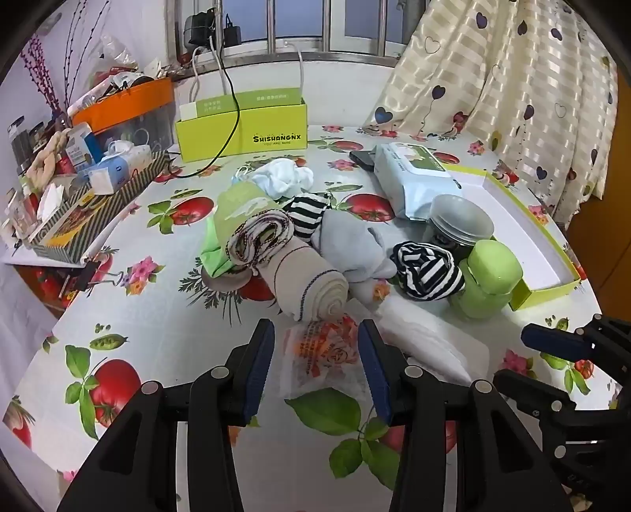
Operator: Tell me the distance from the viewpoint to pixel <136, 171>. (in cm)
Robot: 34.3
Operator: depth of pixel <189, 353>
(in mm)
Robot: 166
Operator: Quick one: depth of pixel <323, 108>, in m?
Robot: 0.547
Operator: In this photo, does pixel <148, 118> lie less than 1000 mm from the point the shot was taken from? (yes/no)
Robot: yes
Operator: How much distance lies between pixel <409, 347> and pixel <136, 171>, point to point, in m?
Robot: 0.502
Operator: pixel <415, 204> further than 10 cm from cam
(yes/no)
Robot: yes
